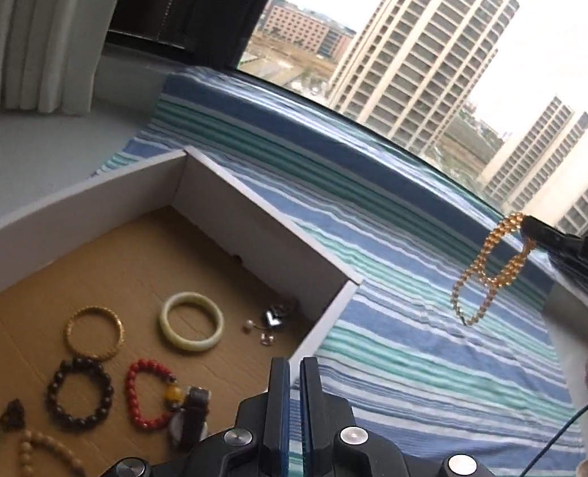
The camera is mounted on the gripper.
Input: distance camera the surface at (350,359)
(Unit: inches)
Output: 17.9 inches.
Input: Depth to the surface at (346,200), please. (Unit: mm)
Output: 785 millimeters.
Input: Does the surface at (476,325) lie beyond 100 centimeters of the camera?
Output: No.
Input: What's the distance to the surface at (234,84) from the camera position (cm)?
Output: 72.1 centimeters.
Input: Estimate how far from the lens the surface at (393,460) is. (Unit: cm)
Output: 6.4 centimeters.
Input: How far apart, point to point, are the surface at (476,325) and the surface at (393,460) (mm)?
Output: 718 millimeters.
